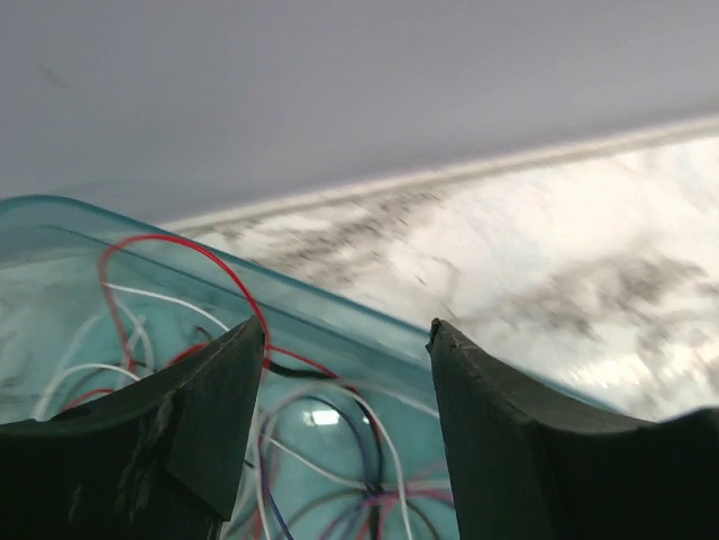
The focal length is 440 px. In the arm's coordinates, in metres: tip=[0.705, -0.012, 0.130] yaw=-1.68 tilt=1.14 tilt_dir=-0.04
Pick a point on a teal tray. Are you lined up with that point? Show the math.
Teal tray: at (48, 284)
Going straight down, the gripper lands at: (375, 352)
Error right in the picture ≈ -0.211 m
Error up in the picture ≈ 0.046 m
Picture right, in the arm's axes = (cos(yaw), sin(yaw)) = (cos(-1.68), sin(-1.68)) = (-0.109, -0.994)
Picture up, in the arm's axes = (-sin(yaw), cos(yaw)) = (0.994, -0.109)
Move = error right × picture right + error up × picture up = -0.211 × (-0.109, -0.994) + 0.046 × (0.994, -0.109) = (0.069, 0.205) m
Target = tip + move = (0.705, -0.012) + (0.069, 0.205) = (0.774, 0.193) m
Distance to move = √(0.069² + 0.205²) = 0.216 m
Lined up (within 0.02 m)? 0.216 ≥ 0.02, so no
